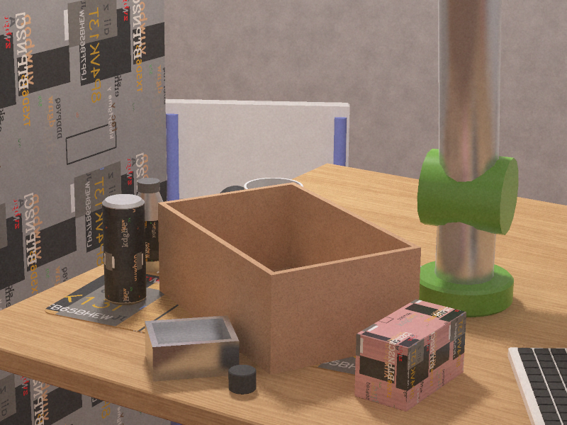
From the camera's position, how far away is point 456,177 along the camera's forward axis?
173.1 centimetres

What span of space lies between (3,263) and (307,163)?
1062 mm

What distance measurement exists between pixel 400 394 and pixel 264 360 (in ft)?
0.578

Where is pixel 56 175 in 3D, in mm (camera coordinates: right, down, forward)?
(-382, -62, 2371)

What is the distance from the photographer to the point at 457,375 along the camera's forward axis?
1596 mm

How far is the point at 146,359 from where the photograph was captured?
1634 mm

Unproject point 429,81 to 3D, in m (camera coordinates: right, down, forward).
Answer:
(0.480, -0.429, 4.628)

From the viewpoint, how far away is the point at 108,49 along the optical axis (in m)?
2.432

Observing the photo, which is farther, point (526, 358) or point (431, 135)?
point (431, 135)

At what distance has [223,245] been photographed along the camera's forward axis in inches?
65.02

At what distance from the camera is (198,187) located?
3234mm

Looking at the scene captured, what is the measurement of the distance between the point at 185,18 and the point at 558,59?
1.219 m

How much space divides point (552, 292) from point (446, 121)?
0.303 m

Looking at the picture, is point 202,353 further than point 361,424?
Yes

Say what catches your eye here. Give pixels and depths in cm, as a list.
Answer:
- box [410, 354]: 149.0 cm
- can [124, 249]: 176.2 cm

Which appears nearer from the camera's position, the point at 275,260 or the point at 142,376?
the point at 142,376

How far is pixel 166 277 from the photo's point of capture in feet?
5.954

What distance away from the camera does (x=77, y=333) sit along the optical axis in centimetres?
170.6
